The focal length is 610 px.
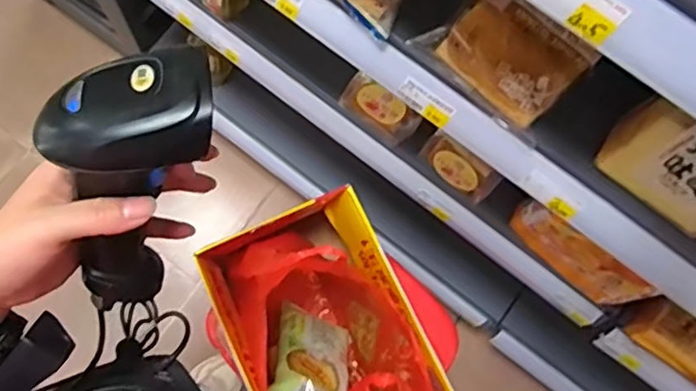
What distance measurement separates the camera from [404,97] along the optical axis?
65.1cm

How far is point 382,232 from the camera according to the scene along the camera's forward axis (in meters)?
1.376

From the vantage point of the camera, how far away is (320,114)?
36.77 inches

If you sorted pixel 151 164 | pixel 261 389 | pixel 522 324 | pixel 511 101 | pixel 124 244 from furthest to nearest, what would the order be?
1. pixel 522 324
2. pixel 261 389
3. pixel 511 101
4. pixel 124 244
5. pixel 151 164

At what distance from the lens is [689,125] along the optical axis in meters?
0.564

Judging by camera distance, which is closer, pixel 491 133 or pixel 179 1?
pixel 491 133

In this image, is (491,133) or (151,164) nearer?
(151,164)

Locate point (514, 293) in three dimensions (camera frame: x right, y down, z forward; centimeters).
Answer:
(32.0, 19.2, 129.4)

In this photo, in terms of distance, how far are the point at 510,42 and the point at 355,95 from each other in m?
0.293

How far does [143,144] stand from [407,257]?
1.138 m

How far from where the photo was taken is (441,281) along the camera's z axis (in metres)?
1.351

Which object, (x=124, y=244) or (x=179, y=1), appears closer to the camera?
(x=124, y=244)

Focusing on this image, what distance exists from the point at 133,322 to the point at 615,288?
0.603 m

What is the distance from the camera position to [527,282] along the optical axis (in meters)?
0.954

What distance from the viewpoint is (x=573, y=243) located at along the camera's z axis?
0.815 meters

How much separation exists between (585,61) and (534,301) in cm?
77.0

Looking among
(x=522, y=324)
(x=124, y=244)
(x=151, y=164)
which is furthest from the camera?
(x=522, y=324)

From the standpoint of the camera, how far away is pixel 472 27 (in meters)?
0.595

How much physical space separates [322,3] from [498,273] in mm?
838

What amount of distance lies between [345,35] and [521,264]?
47.9cm

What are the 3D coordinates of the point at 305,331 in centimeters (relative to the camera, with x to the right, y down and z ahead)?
(-6.2, 18.3, 84.0)

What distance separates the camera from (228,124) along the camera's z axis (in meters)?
1.299

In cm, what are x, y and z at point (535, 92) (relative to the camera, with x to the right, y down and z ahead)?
(16.7, -9.6, 59.0)
